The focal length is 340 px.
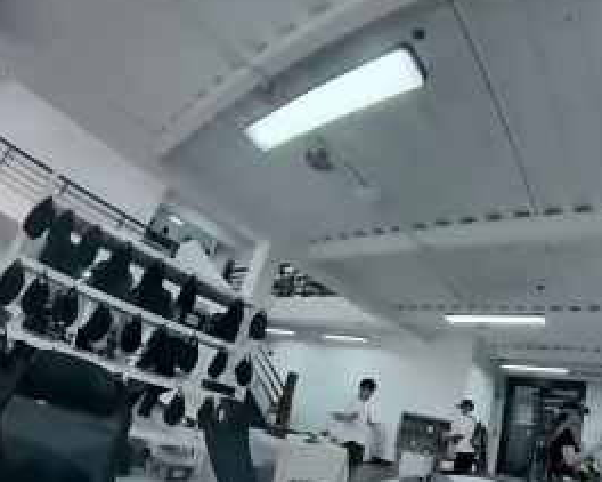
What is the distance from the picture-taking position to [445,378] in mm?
4563

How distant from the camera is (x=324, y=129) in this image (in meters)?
2.469

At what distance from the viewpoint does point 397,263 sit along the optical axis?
12.519ft

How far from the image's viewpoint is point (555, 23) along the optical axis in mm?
1198

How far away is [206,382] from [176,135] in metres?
1.936

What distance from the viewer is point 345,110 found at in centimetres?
174.7

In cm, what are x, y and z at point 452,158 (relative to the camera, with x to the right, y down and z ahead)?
(99.4, -59.8, 221.6)

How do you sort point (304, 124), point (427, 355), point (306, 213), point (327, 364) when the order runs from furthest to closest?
point (327, 364), point (427, 355), point (306, 213), point (304, 124)

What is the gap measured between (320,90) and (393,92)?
0.368 metres

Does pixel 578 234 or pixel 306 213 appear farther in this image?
pixel 306 213

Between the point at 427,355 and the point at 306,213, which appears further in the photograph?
the point at 427,355

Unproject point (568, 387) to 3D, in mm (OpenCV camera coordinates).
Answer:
(4061, 2228, 3912)

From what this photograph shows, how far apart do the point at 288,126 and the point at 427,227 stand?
5.454ft

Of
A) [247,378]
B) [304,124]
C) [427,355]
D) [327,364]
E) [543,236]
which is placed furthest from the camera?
[327,364]

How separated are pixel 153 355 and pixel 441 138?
2476 millimetres

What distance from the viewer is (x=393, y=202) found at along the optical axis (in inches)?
115.27

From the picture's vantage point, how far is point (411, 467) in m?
4.434

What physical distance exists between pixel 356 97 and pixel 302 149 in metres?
1.144

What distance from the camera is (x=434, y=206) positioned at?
274.8cm

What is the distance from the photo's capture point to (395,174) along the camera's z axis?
8.529 feet

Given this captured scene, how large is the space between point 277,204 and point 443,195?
66.86 inches

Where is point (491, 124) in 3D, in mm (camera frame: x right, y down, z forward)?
(1072, -744, 1834)

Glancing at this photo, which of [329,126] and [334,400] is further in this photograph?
[334,400]
